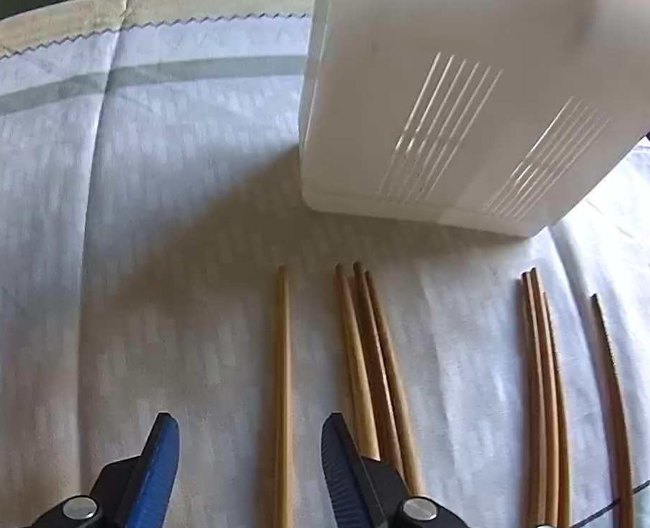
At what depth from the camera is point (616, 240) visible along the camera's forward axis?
0.244m

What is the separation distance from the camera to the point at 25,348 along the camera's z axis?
144 millimetres

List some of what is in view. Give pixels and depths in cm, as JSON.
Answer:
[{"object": "tablecloth", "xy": [26, 251], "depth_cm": 16.4}]

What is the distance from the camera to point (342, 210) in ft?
0.652

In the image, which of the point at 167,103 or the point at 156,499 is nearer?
the point at 156,499

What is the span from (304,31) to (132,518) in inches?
11.69

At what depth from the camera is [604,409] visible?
185mm

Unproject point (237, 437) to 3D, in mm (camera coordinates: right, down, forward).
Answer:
(-31, 62, 147)

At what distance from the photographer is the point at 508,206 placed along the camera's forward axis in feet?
0.629

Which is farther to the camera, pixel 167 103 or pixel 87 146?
pixel 167 103

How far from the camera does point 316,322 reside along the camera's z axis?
17.5cm

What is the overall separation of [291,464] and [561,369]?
0.452 feet

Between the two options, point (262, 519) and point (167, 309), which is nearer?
point (262, 519)

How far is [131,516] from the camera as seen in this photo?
66 mm

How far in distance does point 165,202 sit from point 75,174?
0.171 ft

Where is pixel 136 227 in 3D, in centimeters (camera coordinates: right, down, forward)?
(-8.1, -1.8, 17.9)

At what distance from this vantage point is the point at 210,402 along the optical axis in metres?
0.151

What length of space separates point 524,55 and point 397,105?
47mm
